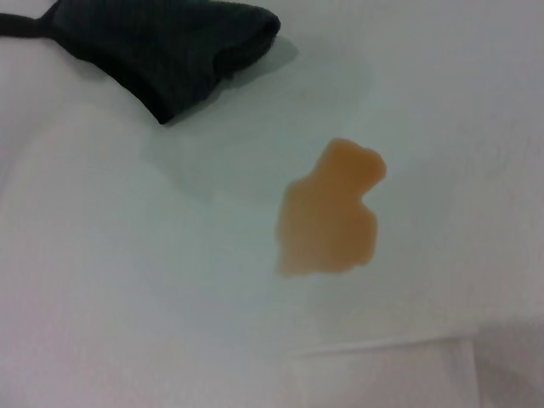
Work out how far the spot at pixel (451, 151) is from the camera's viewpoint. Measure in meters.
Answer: 0.256 meters.
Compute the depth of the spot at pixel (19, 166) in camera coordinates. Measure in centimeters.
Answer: 27.9 centimeters.
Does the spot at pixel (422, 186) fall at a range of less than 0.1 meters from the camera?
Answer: Nope.
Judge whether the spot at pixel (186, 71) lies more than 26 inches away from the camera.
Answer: Nope.
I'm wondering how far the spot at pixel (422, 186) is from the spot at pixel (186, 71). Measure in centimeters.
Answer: 13.2 centimeters.
